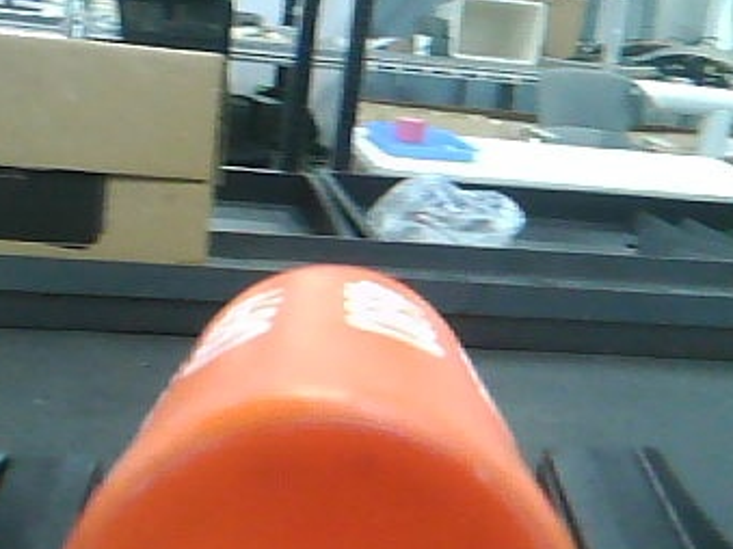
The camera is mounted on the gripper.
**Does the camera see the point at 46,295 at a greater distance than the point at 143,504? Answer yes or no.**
Yes

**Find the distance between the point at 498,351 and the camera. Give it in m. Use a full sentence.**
The point at 498,351 is at a depth of 1.141 metres.

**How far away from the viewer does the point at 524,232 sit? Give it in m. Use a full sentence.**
The camera's distance to the point at 524,232 comes out to 1.936 metres.

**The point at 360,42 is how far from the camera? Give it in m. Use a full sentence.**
From the viewpoint of this photo, the point at 360,42 is 1.836 metres away.

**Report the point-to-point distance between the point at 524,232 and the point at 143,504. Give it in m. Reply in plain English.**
Straight-line distance, the point at 524,232 to the point at 143,504: 1.875 metres.

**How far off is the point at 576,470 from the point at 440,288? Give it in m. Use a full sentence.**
Taking depth into account, the point at 440,288 and the point at 576,470 are 0.980 metres apart.

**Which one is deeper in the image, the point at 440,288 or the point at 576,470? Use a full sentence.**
Seen from the camera, of the point at 576,470 and the point at 440,288 the further one is the point at 440,288.

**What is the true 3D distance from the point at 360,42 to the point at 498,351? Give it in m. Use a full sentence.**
The estimated distance from the point at 498,351 to the point at 360,42 is 0.860 metres.

